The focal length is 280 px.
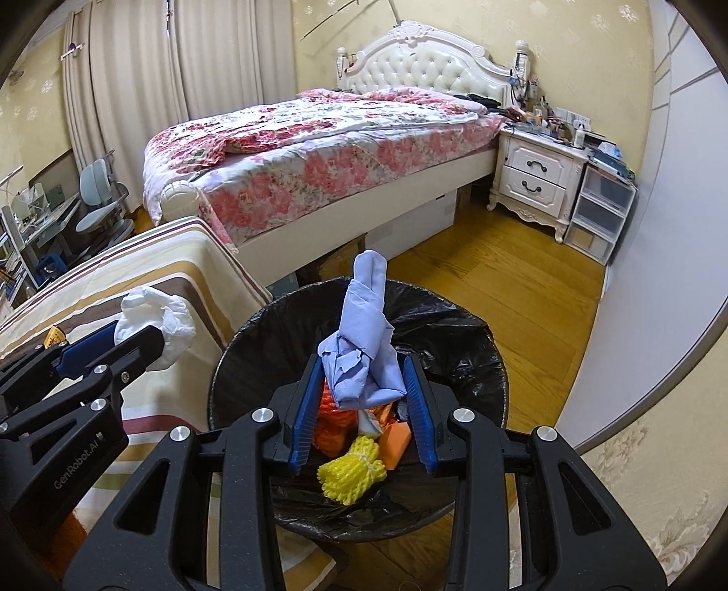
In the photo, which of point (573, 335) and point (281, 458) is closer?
point (281, 458)

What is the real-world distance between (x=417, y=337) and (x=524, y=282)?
1077mm

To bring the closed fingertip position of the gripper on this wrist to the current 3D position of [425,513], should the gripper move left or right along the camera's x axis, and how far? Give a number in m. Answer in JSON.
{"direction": "right", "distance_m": 0.040}

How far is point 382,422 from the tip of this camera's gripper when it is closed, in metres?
0.174

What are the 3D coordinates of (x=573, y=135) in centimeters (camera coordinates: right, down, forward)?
(129.3, -98.2, 117.2)

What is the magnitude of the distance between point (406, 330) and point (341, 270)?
0.797m

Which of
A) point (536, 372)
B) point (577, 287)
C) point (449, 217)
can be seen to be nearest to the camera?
point (536, 372)

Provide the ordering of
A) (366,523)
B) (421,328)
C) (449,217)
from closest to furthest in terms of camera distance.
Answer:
1. (366,523)
2. (421,328)
3. (449,217)

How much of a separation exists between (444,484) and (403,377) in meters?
0.143

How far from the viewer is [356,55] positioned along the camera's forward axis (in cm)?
195.1

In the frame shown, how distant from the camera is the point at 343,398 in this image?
10.3cm

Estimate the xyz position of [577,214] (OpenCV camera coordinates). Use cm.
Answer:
(119.8, -44.7, 120.5)

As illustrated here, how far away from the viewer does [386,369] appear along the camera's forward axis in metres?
0.112

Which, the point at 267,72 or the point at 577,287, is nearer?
the point at 577,287

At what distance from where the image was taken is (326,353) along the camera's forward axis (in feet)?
0.387

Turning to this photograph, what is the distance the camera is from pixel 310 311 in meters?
0.326

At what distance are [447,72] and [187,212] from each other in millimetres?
2033

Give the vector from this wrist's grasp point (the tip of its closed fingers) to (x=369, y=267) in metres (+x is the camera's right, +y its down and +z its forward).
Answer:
(0.001, -0.049, 0.003)

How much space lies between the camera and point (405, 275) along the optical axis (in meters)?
1.195

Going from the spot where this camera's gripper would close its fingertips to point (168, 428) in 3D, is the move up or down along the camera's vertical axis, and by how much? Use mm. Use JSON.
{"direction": "down", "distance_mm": 50}

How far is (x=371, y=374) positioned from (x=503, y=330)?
3.222 ft

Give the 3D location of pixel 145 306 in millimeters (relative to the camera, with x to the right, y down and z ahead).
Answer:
(-123, 7, 122)

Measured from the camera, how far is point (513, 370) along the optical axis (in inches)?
32.11

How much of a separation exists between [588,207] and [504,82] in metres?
0.994

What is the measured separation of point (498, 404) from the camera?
20.2cm

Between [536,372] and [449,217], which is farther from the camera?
[449,217]

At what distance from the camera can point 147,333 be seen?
0.355 ft
